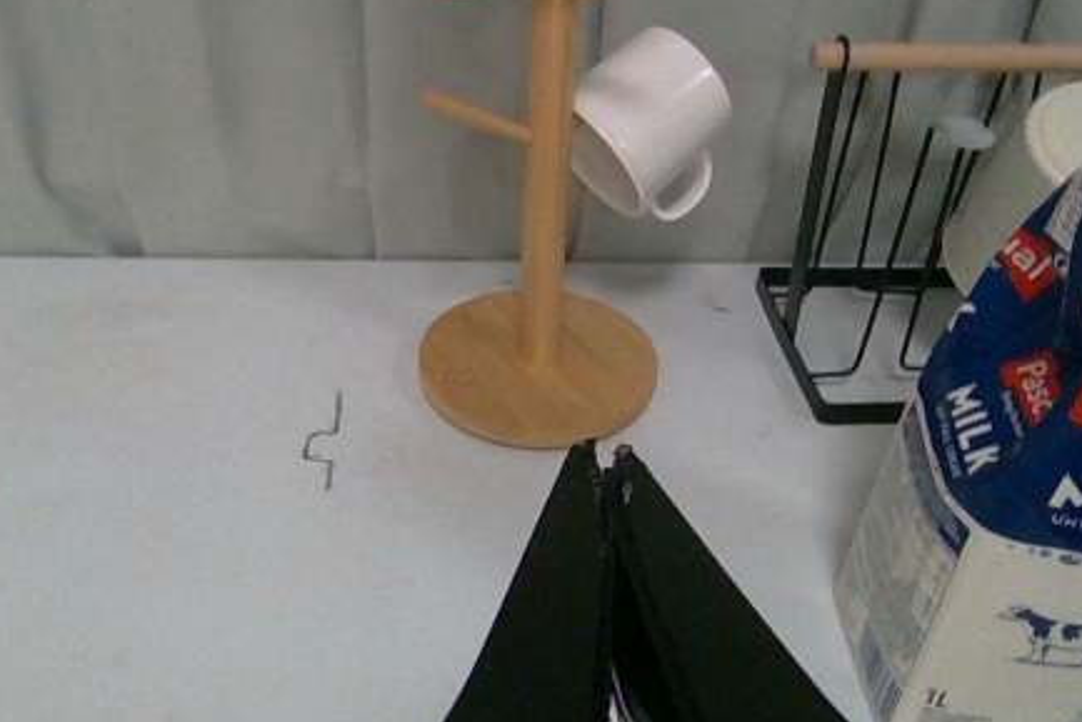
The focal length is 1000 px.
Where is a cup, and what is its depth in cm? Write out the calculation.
Position in the image: (650, 103)
Edges: (590, 188), (711, 68)
Span in the image = √((711 - 590)² + (188 - 68)²) = 170 px
Physical span ≈ 8.4 cm
Depth = focal length × physical span / span in the image = 1000 × 8.4 / 170 = 49.4 cm
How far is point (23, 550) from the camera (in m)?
0.426
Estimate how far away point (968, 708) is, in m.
0.334
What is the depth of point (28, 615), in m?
0.396
